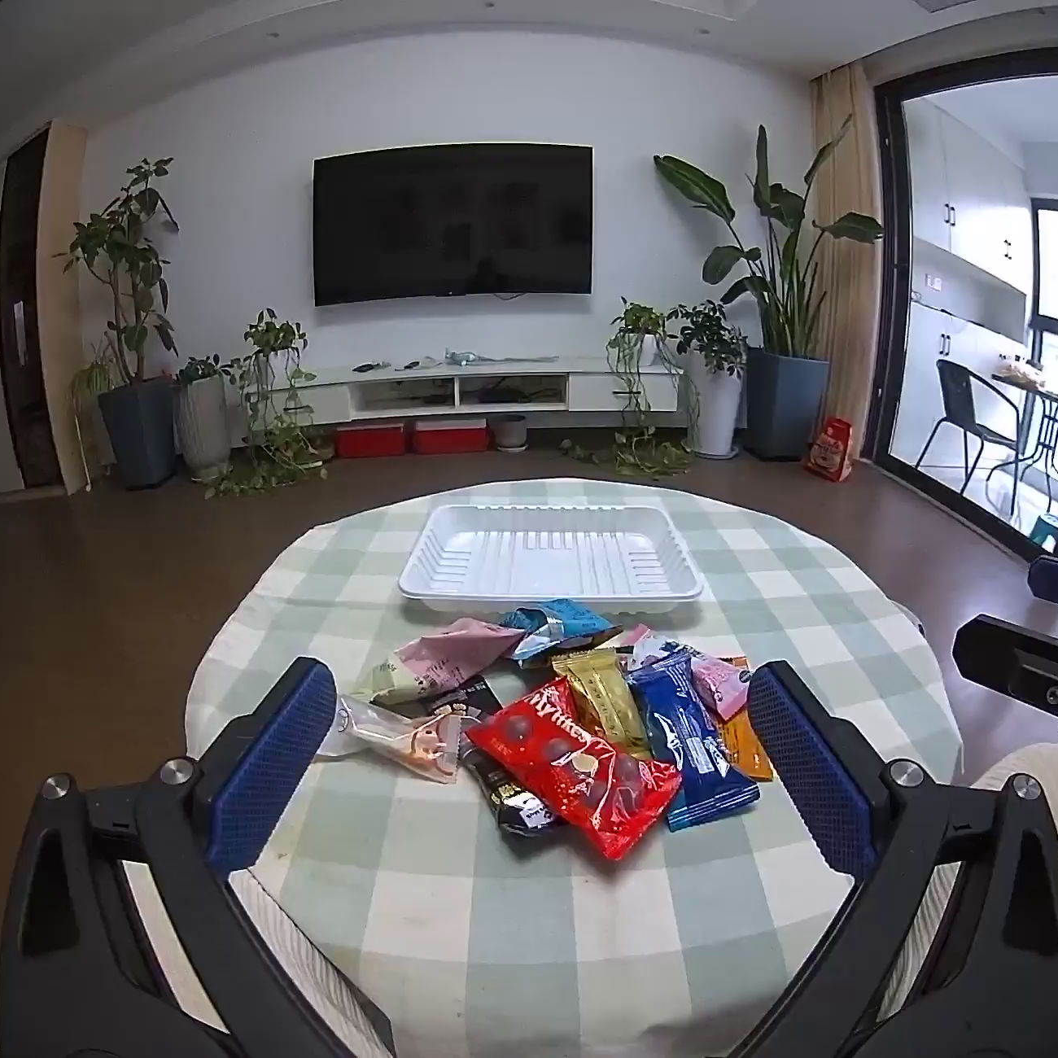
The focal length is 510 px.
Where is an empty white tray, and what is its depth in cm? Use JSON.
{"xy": [548, 557], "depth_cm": 55.0}
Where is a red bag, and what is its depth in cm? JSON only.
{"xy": [581, 766], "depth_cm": 25.6}
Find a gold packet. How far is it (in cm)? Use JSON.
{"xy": [609, 709], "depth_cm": 31.6}
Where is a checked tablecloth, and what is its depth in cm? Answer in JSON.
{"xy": [475, 912], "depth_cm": 20.4}
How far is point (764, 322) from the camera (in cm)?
218.7
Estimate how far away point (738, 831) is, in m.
0.244
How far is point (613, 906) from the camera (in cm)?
20.7
